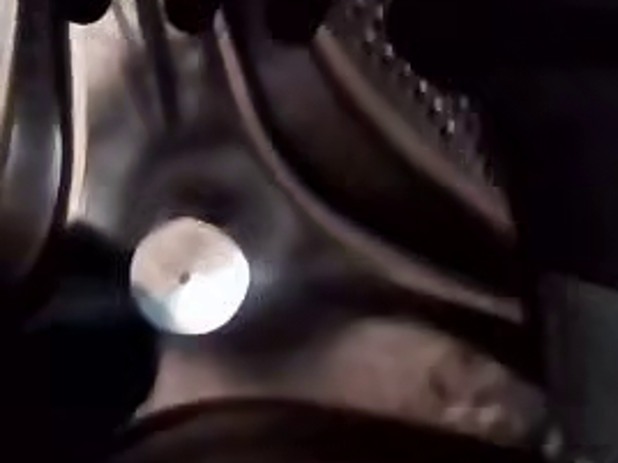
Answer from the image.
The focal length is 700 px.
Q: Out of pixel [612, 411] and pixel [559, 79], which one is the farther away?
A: Pixel [612, 411]
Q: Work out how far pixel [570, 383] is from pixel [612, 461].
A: 16 mm
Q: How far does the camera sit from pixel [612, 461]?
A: 134 mm
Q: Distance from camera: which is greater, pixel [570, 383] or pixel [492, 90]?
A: Pixel [570, 383]
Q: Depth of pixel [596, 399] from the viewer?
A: 129 mm
